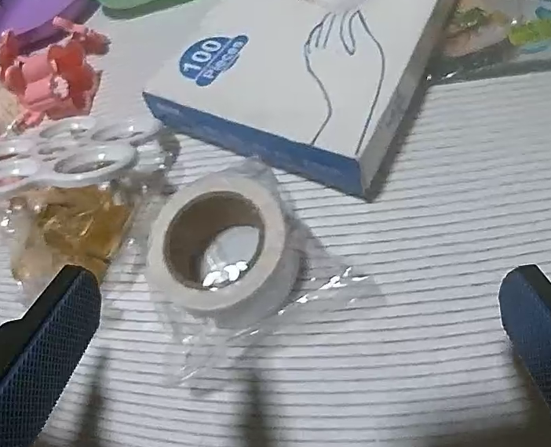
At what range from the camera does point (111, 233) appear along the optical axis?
0.24 meters

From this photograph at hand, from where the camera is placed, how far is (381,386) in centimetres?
17.4

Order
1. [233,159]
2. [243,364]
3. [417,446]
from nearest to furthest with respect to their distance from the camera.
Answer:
[417,446], [243,364], [233,159]

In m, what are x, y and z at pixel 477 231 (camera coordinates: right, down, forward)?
(0.083, 0.006, 0.188)

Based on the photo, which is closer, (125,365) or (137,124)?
(125,365)

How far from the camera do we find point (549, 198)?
0.599 feet

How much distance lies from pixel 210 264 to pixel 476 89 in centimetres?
15.4

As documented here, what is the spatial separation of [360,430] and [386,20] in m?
0.18

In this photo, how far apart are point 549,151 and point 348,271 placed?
105mm

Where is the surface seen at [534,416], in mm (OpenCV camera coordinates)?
(92, 76, 149)

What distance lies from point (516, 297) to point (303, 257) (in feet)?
0.37

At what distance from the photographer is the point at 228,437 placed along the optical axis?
0.595ft

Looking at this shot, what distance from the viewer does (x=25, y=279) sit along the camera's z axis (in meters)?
0.24

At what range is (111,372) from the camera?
20.8cm

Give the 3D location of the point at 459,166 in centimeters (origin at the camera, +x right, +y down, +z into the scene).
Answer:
(8.2, -2.3, 20.4)

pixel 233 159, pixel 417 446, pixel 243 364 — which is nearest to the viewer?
pixel 417 446

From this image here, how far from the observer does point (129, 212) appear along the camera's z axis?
244mm

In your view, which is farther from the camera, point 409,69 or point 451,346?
point 409,69

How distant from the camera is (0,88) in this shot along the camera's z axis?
13.11 inches

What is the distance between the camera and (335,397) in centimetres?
17.7

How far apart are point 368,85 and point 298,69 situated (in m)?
0.04

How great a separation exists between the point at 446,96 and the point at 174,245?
147mm

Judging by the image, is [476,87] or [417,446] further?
[476,87]
